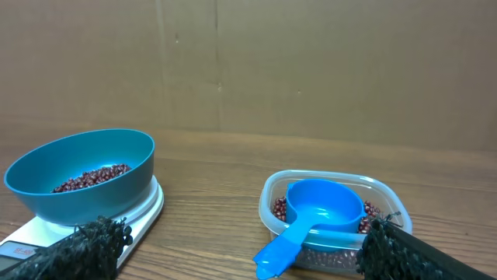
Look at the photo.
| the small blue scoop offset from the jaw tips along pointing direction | 18.9 cm |
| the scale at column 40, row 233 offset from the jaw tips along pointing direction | 16.0 cm |
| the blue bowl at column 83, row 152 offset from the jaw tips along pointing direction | 27.1 cm |
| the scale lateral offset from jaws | left: 25.7 cm |
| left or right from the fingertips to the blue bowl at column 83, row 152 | left |
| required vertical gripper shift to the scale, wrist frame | down: 16.5 cm |
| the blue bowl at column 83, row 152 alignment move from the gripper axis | left: 25.5 cm / down: 10.9 cm |
